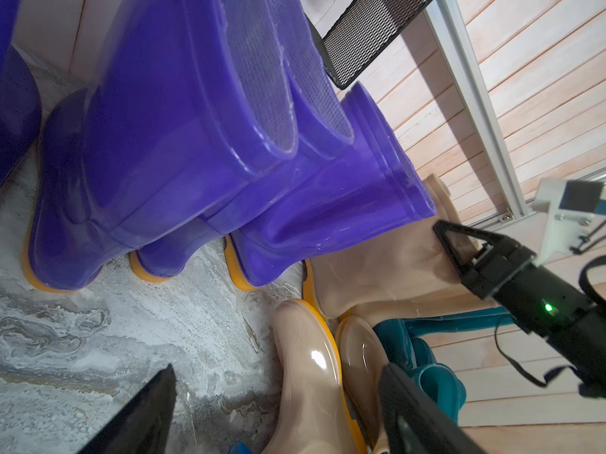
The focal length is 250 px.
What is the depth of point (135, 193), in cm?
11.6
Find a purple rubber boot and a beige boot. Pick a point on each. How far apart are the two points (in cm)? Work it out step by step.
Purple rubber boot: pixel (364, 196), depth ≈ 26.7 cm
Beige boot: pixel (316, 424), depth ≈ 27.9 cm
Difference in the image plane ≈ 23.8 cm
Depth difference = 27.9 - 26.7 = 1.2 cm
Total distance = √(difference in the image plane² + depth difference²) = √(23.8² + 1.2²) = 23.8 cm
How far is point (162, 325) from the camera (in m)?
0.287
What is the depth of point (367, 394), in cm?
42.3
